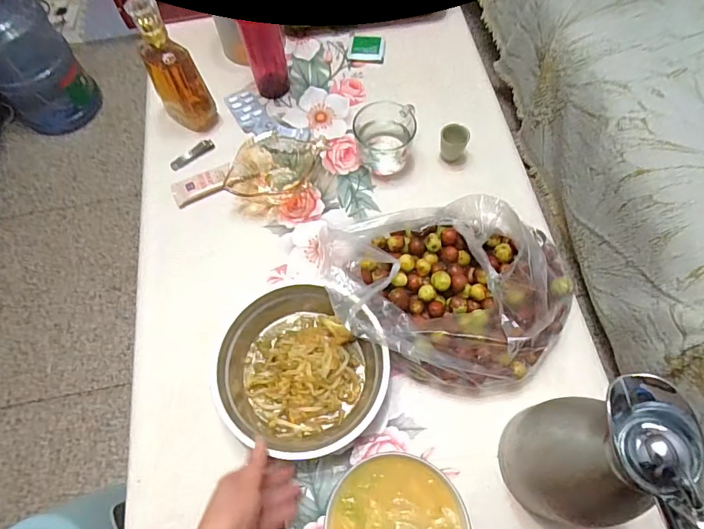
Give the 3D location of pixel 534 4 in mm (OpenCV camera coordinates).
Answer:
(423, -600, 1028)

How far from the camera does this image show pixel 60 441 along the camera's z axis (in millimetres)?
1059

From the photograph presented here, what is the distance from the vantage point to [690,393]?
814 mm

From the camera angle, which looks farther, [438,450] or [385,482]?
[438,450]

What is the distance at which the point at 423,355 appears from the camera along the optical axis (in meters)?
0.56

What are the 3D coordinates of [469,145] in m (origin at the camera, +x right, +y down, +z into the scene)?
(0.193, -0.195, 0.729)

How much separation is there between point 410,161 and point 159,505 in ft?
1.94

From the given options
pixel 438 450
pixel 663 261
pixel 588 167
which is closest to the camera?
pixel 438 450

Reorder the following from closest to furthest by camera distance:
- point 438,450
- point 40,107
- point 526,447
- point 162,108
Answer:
1. point 526,447
2. point 438,450
3. point 162,108
4. point 40,107

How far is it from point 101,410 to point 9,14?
37.78 inches

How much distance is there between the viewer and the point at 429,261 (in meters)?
0.63

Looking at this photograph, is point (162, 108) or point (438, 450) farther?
point (162, 108)

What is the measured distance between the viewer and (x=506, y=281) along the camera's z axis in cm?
57.6

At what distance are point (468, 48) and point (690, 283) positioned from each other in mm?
576

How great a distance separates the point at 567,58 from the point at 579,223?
1.201 ft

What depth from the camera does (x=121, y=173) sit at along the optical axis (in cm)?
128.5

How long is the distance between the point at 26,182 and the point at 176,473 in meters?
1.12

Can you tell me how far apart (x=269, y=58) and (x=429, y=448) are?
2.062 feet

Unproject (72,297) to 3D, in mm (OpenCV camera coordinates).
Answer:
(-739, 86, 1176)

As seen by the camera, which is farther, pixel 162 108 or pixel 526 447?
pixel 162 108

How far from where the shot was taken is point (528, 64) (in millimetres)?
1112

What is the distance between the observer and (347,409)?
0.57m

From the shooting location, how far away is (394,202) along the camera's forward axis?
0.71 meters
